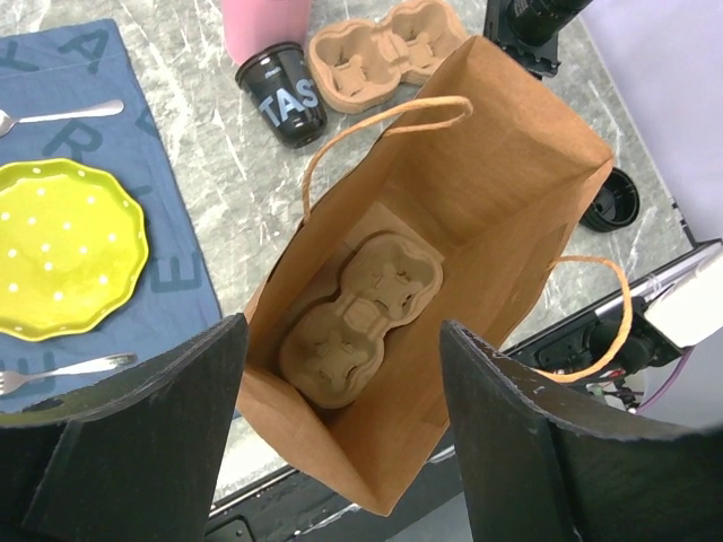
Input: If we cropped this photo down to only its left half, would the part of the brown paper bag located at (493, 191) still be in it?
Output: No.
Input: Splitting the image down the middle, would the right piece hold more or less of the brown paper bag located at (493, 191) than the left piece?
Output: More.
